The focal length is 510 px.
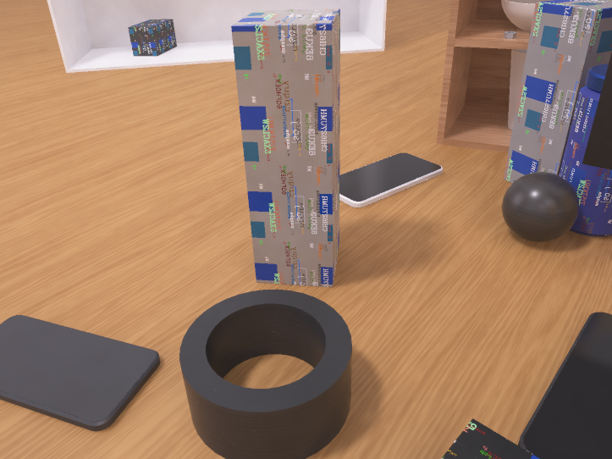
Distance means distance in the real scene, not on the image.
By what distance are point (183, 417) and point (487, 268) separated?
0.293m

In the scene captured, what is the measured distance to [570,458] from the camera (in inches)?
11.42

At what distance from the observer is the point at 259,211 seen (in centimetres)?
41.5

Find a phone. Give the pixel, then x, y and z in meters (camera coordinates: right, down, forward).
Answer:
(57,371), at (-0.177, 0.101, 0.357)

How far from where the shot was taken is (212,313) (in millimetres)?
345

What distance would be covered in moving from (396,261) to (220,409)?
0.248 metres

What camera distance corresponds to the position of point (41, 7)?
95.15 inches

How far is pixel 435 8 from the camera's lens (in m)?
1.882

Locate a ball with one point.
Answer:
[540, 207]

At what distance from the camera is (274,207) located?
0.411 meters

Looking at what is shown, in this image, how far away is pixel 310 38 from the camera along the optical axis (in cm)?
34.0

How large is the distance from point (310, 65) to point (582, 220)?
1.049ft

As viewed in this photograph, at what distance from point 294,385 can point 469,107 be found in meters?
0.676

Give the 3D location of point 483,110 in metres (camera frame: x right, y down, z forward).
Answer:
(0.285, -0.191, 0.818)

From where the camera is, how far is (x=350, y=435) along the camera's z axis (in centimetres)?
31.5

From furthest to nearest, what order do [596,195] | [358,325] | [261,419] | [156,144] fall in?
1. [156,144]
2. [596,195]
3. [358,325]
4. [261,419]

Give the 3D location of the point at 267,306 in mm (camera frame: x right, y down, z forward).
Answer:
(-27, 54, 354)

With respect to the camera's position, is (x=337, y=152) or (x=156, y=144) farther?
(x=156, y=144)

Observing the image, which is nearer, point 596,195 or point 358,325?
point 358,325
